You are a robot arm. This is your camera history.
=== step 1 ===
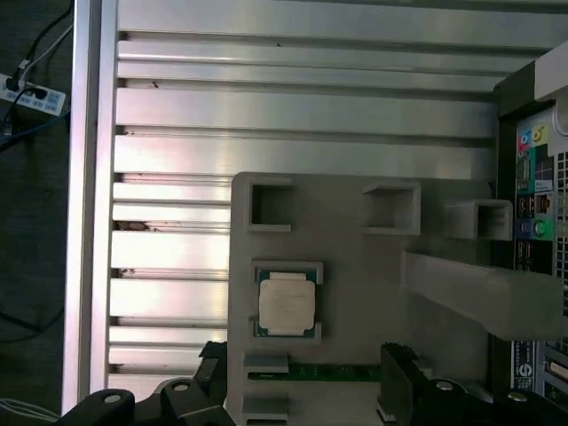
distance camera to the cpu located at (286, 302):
272 millimetres
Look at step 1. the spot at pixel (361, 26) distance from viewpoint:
297 millimetres
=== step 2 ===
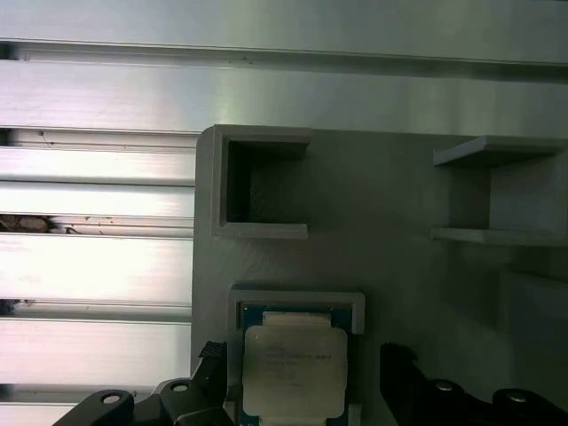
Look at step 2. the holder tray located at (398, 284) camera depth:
160 millimetres
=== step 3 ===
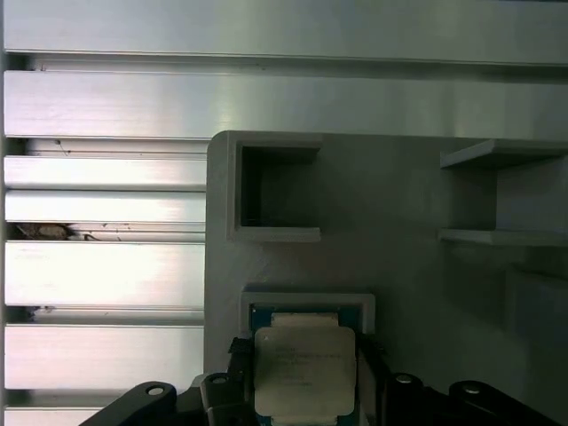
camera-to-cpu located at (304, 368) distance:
142 millimetres
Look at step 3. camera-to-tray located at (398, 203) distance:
162 millimetres
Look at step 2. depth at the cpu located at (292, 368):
144 millimetres
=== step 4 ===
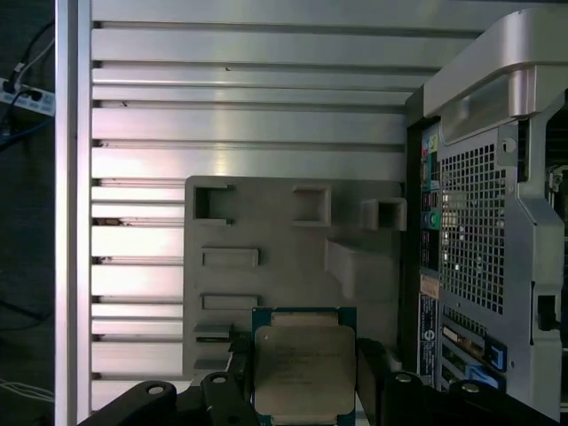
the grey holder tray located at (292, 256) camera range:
351 millimetres
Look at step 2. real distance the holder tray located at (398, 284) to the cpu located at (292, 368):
60 millimetres
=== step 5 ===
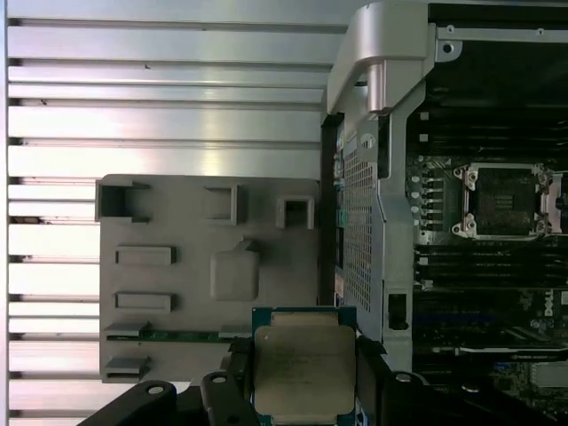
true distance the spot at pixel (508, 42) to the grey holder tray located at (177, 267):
315 millimetres
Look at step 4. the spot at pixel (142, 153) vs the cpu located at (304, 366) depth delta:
209 millimetres
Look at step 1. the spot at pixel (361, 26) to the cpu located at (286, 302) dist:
239 millimetres
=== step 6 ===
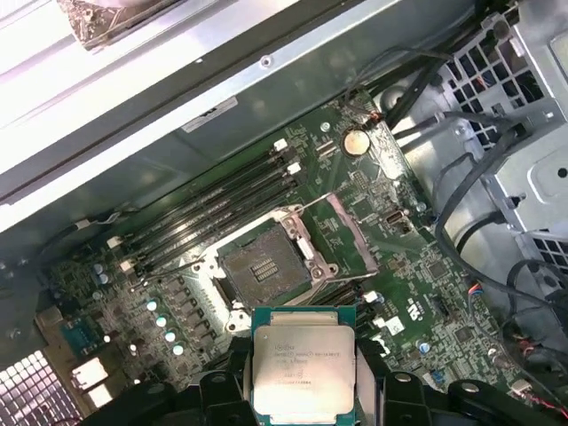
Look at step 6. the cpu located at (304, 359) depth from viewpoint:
143 millimetres
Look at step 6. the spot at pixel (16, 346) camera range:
230 millimetres
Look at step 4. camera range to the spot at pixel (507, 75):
205 millimetres
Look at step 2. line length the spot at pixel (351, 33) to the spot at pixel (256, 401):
169 millimetres
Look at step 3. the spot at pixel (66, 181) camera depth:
165 millimetres
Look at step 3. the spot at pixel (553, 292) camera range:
139 millimetres
